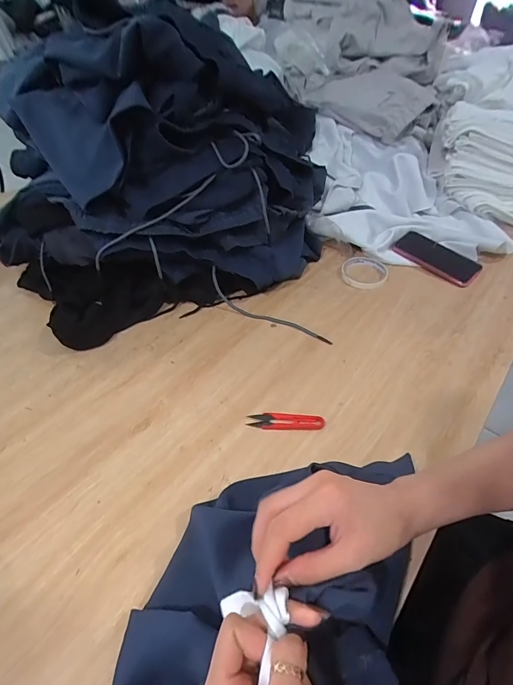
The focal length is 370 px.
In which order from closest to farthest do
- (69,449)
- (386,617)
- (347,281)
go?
1. (386,617)
2. (69,449)
3. (347,281)

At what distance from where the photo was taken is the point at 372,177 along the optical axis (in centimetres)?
83.6

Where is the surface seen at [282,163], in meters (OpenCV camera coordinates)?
(0.045, -0.308, 0.631)

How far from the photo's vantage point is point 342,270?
71.3 cm

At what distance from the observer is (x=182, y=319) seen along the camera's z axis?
25.09 inches

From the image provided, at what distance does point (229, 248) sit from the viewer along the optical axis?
60.6 centimetres

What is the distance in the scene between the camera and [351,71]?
0.932 metres

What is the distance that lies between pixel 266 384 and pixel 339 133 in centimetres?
69.8

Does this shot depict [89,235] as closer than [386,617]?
No

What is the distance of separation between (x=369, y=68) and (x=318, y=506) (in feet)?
3.572

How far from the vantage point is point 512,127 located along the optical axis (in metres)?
0.833

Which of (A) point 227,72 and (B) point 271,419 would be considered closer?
(B) point 271,419

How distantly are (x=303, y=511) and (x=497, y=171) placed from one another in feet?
2.891

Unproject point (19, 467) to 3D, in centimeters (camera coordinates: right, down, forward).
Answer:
(-29.5, 15.5, 45.6)

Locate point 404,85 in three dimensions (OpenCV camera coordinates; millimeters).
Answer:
(361, -626, 892)

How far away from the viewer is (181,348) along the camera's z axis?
58.8cm

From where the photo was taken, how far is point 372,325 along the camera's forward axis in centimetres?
62.5

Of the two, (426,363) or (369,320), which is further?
(369,320)

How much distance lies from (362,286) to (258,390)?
309 mm

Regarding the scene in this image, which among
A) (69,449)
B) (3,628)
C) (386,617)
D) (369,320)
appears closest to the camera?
(386,617)

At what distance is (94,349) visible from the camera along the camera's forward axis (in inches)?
23.05

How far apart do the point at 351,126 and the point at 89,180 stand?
64.4 cm

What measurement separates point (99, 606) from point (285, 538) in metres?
0.241
